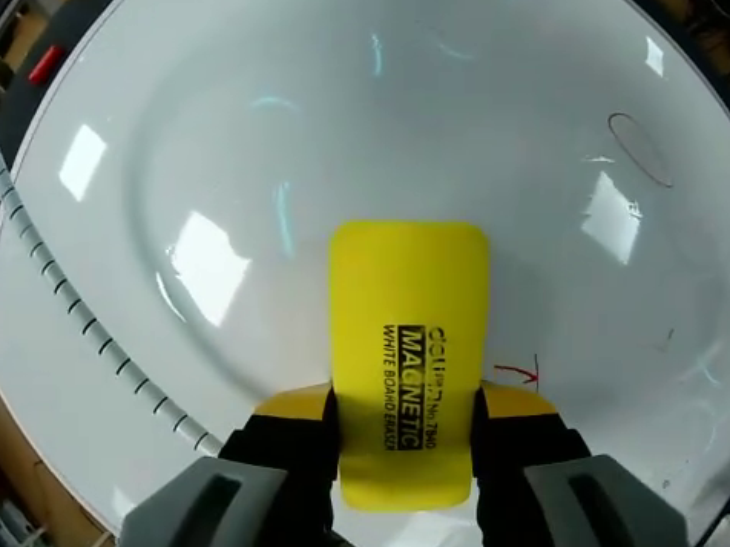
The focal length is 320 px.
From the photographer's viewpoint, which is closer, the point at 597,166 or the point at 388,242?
the point at 388,242

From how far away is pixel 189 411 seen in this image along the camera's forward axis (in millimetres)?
125

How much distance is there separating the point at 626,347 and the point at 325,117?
0.185 m

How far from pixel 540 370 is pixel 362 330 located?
0.292ft

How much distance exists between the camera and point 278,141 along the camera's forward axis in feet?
0.404

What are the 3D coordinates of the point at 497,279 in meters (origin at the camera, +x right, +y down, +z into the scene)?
(0.054, 0.003, 0.124)

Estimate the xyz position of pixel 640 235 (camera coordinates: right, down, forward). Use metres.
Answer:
(0.143, -0.017, 0.123)

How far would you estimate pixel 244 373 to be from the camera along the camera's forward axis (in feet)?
0.410

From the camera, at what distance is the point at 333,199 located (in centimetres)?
12.4

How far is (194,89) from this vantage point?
123 mm

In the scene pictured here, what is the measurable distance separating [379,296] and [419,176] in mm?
58

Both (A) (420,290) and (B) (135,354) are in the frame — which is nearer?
(A) (420,290)

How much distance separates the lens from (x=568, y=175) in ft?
0.403

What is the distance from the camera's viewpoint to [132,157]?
12.4 centimetres

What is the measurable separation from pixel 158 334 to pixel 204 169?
7.7 cm

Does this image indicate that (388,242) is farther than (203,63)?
No

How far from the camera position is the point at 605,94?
121mm

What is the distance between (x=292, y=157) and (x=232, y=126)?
3.4 centimetres

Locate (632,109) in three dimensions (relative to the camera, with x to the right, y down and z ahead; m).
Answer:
(0.154, -0.094, 0.121)

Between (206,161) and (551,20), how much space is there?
0.661 feet

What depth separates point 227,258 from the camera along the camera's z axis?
0.407 ft
